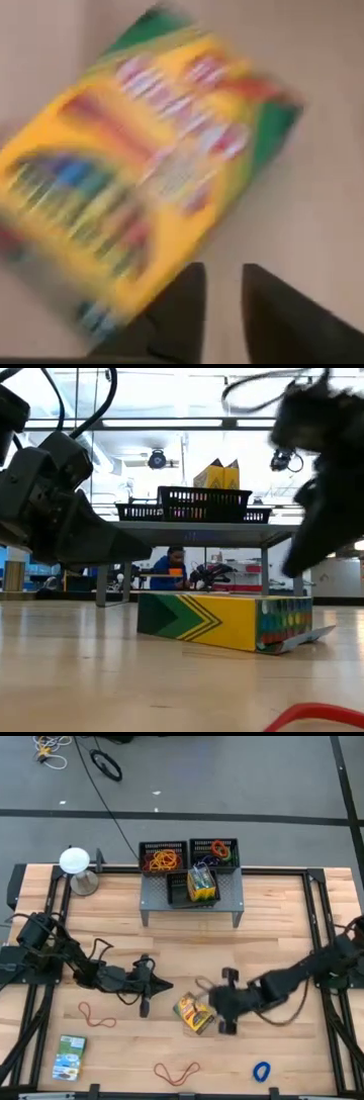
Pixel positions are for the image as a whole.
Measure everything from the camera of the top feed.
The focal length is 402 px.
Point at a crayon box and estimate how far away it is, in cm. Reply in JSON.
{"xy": [133, 158], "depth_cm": 13.7}
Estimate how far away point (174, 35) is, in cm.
15.1
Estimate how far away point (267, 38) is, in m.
0.185
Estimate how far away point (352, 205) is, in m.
0.163
